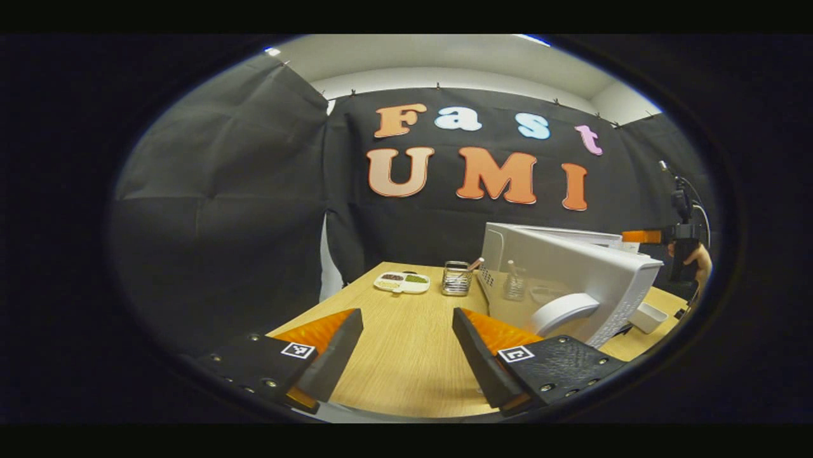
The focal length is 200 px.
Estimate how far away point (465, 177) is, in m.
0.841
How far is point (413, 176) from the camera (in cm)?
90.6
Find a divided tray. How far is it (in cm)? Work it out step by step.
Pixel: (402, 282)
Opposite edges: (374, 281), (430, 283)
Size in the image = sqrt((430 - 374)^2 + (283 - 281)^2) = 56 px
True size: about 17.8 cm
Distance = focal length * true size / size in the image = 200 * 17.8 / 56 = 63.6 cm
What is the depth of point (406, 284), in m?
0.612
